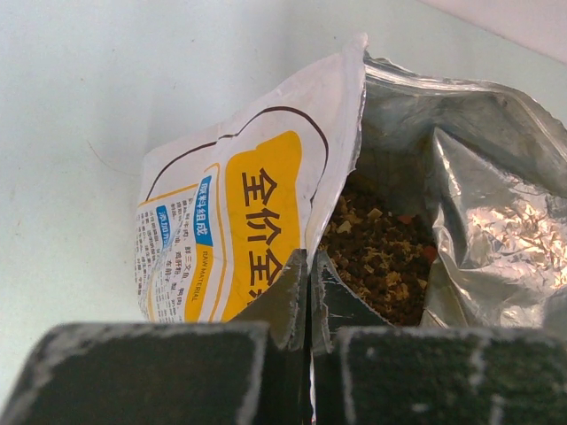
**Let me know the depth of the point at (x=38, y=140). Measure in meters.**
0.364 meters

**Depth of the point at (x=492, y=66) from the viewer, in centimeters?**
63.5 centimeters

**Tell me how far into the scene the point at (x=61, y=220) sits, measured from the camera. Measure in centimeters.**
35.0 centimeters

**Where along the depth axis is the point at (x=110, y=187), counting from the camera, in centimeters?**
37.2 centimeters

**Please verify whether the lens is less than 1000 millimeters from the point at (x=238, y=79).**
yes

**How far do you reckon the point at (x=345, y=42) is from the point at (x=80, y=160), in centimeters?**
37.3 centimeters

